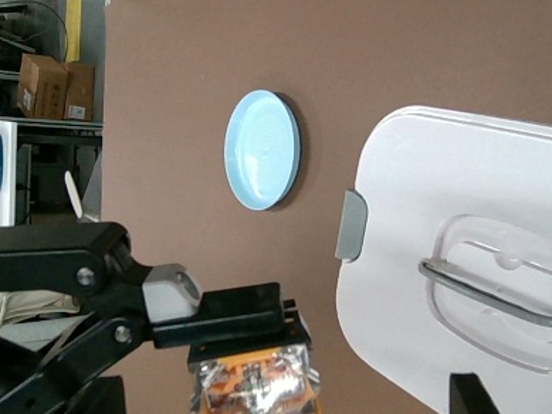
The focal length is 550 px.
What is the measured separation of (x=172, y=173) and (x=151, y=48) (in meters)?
0.286

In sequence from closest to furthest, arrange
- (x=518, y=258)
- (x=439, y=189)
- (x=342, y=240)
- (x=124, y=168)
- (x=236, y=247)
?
1. (x=518, y=258)
2. (x=439, y=189)
3. (x=342, y=240)
4. (x=236, y=247)
5. (x=124, y=168)

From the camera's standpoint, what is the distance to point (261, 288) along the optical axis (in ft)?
0.583

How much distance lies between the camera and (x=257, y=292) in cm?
17.5

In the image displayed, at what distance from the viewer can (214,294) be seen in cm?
17.7

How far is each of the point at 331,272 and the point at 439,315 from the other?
1.074 ft

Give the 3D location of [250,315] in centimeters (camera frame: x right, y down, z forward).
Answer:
(-0.7, 3.2, 16.8)

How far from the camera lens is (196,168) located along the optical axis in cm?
104.2

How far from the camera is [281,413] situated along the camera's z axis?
0.552 ft

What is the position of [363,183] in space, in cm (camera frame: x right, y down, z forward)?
(7.9, -2.1, 48.9)

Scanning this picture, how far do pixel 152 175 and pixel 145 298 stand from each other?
3.459ft

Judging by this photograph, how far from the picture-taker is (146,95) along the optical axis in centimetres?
120.4

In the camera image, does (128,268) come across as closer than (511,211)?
Yes

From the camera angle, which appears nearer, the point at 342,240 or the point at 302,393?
the point at 302,393

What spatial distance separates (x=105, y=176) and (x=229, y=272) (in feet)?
1.921

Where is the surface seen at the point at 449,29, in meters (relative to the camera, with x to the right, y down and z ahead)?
(0.193, -0.199, 0.591)

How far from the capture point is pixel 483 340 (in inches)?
15.70

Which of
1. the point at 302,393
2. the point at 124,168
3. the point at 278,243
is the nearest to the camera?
the point at 302,393

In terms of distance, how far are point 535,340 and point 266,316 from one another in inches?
10.79

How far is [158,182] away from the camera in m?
1.168

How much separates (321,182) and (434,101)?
0.700ft

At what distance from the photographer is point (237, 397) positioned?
167 millimetres

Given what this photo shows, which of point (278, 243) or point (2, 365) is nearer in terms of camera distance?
point (2, 365)
